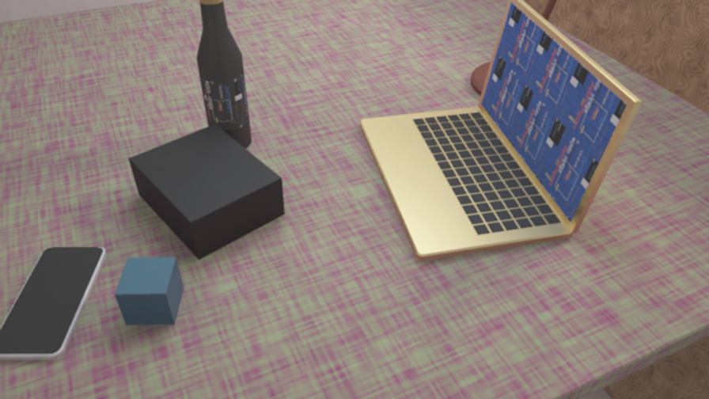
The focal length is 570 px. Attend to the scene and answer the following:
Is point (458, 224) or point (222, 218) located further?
point (458, 224)

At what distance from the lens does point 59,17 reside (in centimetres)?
117.3

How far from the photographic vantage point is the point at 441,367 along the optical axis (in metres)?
0.562

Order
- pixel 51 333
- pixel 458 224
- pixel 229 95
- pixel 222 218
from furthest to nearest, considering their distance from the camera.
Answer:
1. pixel 229 95
2. pixel 458 224
3. pixel 222 218
4. pixel 51 333

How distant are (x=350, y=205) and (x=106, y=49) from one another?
0.634 meters

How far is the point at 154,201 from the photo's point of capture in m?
0.703

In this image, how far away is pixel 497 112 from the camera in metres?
0.858

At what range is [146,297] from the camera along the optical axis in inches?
22.21

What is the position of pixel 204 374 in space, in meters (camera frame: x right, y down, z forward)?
(-0.145, 0.170, 0.550)

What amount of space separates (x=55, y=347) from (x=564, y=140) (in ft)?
2.007

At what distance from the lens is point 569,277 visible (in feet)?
2.155

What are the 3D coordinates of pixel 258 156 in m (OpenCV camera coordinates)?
(-0.139, -0.062, 0.823)

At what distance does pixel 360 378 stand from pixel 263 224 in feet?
0.802

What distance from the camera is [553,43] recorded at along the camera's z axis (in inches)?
28.05

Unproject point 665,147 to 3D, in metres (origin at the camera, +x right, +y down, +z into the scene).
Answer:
(0.471, -0.079, 0.862)

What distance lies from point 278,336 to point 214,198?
0.180m

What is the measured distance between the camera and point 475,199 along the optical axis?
0.739 m

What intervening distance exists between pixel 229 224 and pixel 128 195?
6.89 inches

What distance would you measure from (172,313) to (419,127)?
0.460 meters

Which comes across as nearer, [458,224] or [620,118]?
[620,118]

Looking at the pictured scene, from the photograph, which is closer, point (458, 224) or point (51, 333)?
point (51, 333)

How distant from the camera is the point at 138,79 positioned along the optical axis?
985mm

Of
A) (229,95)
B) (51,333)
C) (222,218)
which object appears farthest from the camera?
(229,95)
